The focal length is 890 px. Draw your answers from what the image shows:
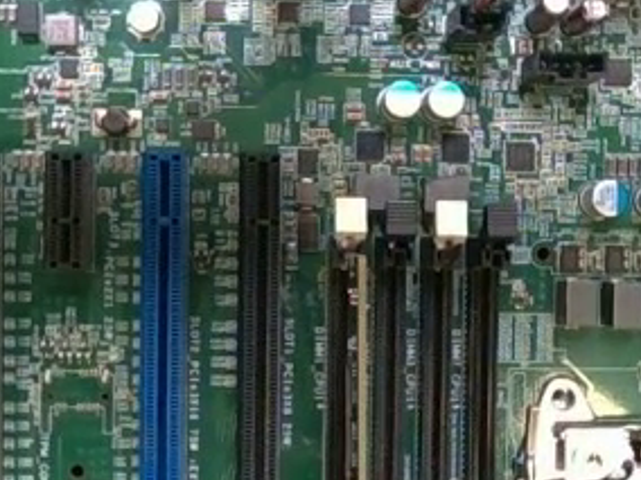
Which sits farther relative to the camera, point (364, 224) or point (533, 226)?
point (533, 226)

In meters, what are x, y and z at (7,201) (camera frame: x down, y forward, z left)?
(-0.008, 0.192, 0.068)

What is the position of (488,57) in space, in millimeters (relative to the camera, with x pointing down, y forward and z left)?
(-41, 200, -37)

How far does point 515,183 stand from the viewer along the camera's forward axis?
0.200m

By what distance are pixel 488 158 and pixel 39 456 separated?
0.119 meters

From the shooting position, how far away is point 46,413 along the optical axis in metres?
0.192

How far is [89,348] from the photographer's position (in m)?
0.193

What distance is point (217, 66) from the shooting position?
0.643 feet

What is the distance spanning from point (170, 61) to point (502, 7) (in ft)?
0.235

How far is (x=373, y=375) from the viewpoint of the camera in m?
0.195

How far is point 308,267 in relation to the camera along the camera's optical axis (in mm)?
196

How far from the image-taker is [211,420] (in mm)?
195

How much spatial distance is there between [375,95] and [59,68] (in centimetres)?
7.0

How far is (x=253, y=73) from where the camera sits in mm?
197

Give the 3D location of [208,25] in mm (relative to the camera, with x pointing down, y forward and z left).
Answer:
(-47, 196, 25)

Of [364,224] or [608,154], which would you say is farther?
[608,154]

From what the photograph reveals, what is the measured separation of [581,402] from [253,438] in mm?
73

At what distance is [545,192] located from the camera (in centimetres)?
20.0

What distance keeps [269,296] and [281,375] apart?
0.018 meters

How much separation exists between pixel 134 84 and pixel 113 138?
13 mm
